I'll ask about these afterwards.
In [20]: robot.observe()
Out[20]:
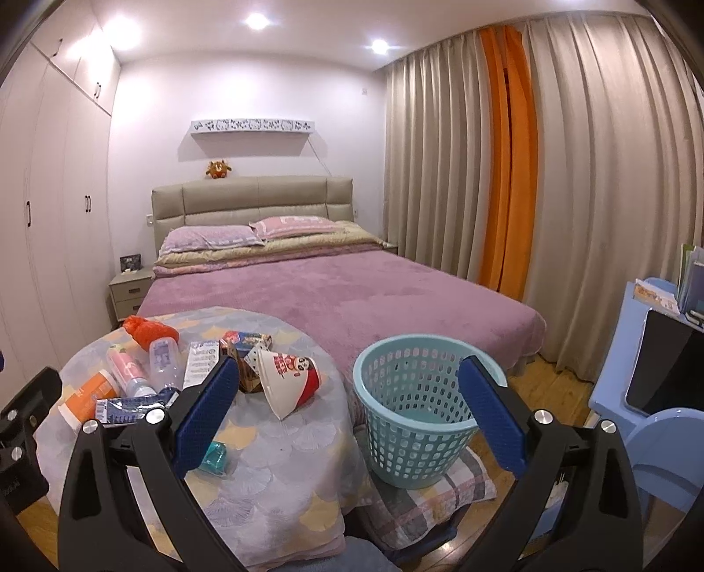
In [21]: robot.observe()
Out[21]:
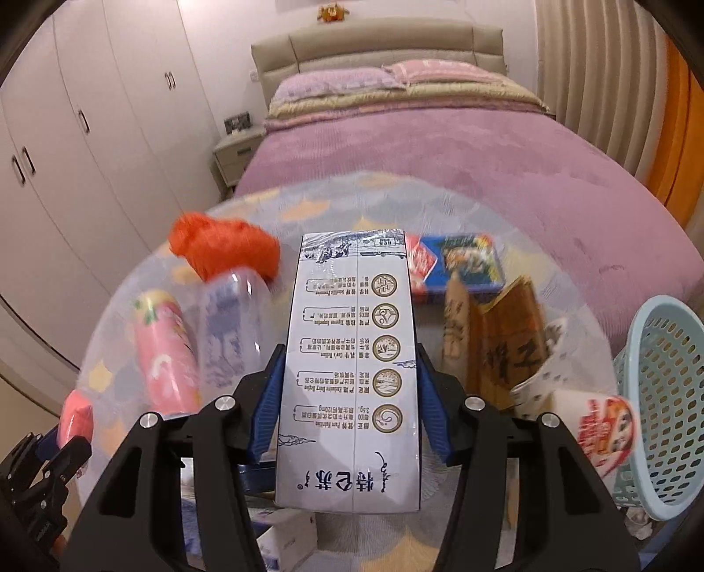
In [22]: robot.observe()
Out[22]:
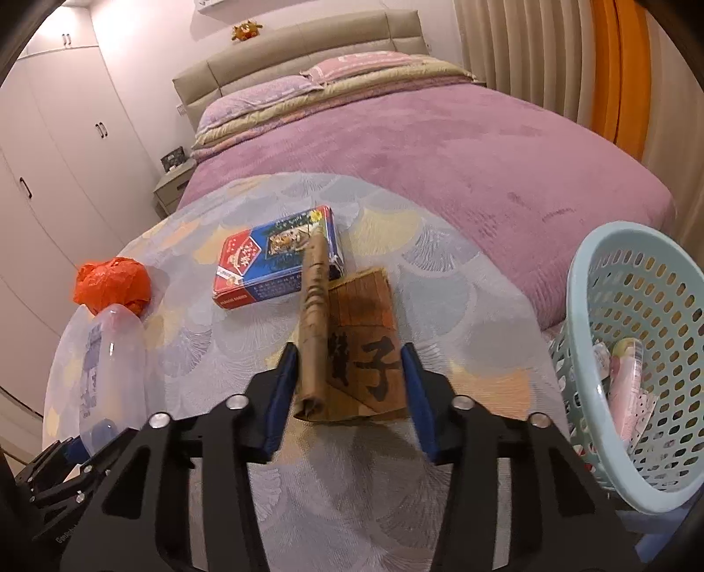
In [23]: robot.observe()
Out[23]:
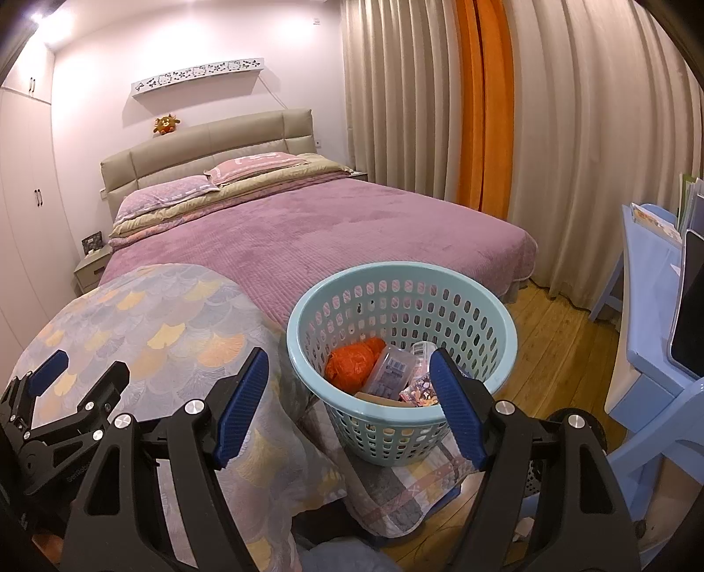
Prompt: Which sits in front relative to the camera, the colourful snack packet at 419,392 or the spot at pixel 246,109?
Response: the colourful snack packet at 419,392

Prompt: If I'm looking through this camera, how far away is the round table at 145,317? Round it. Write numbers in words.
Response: one foot

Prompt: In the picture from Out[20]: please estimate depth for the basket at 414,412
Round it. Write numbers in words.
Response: two feet

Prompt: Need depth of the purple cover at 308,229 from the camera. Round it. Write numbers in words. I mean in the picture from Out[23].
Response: three feet

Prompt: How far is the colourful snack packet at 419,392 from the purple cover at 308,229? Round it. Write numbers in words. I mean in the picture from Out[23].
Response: three feet

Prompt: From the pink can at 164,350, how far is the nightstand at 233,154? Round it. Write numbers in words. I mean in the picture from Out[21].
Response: six feet

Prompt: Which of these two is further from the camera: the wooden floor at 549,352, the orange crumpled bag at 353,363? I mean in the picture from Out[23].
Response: the wooden floor

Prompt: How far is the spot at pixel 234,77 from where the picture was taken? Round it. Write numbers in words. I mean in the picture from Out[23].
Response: six feet

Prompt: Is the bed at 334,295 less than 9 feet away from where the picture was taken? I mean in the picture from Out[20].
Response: yes

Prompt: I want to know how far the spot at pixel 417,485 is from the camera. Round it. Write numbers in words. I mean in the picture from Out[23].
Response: one foot

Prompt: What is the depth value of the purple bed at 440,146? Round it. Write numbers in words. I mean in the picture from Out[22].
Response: two feet

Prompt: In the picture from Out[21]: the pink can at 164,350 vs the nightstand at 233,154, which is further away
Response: the nightstand

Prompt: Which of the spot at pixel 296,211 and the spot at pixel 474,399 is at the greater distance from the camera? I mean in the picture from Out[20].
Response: the spot at pixel 296,211

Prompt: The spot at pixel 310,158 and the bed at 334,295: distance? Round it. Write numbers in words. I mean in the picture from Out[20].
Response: six feet

